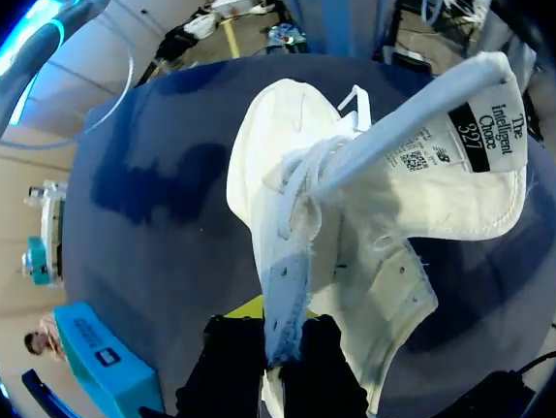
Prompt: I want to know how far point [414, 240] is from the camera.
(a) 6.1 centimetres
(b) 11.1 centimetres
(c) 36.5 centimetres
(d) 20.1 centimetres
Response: (d)

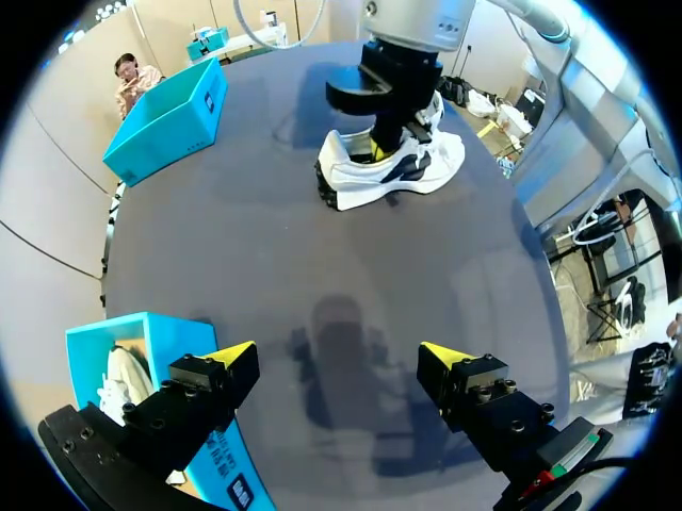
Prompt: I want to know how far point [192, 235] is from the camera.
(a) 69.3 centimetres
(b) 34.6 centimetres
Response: (b)

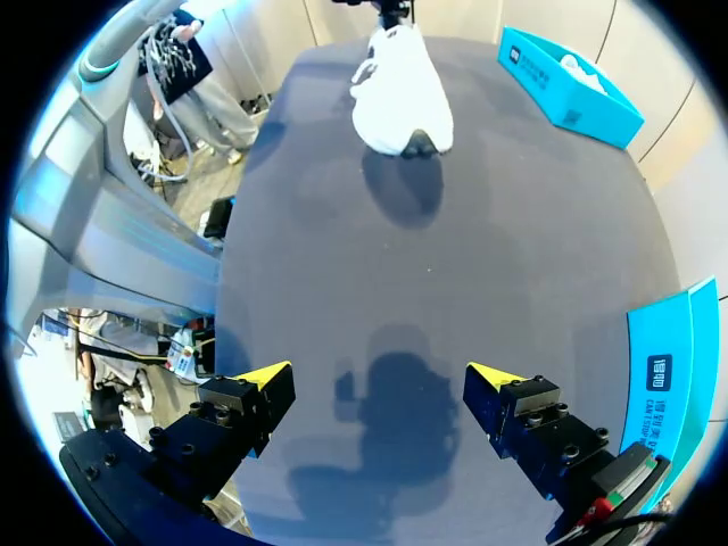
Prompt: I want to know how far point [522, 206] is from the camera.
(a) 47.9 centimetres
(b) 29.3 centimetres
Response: (b)

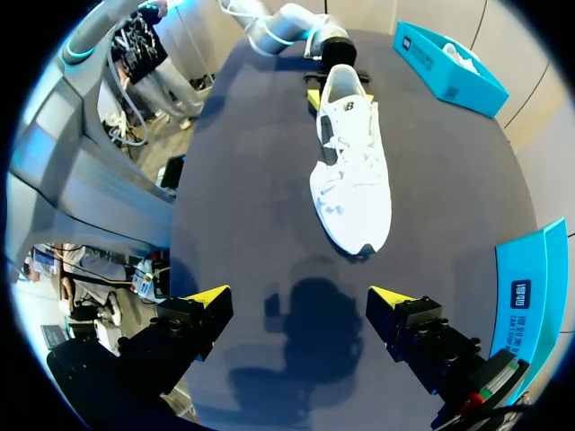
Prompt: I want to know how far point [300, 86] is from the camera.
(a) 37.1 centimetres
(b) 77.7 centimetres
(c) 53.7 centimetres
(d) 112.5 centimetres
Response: (a)

